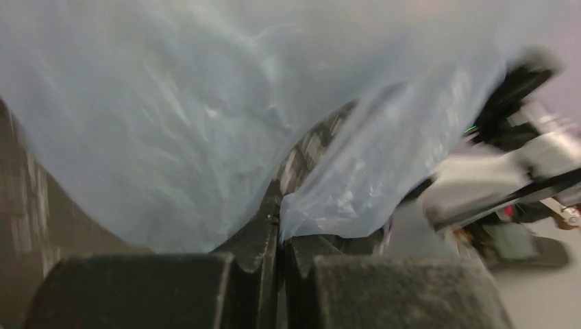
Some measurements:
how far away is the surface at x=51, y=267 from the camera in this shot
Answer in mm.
238 mm
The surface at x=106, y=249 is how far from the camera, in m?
0.270 m
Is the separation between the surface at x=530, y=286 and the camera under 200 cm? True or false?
False
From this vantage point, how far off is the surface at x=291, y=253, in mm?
80 mm
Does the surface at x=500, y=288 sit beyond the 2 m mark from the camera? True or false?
True
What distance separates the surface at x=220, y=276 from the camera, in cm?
3.3 cm
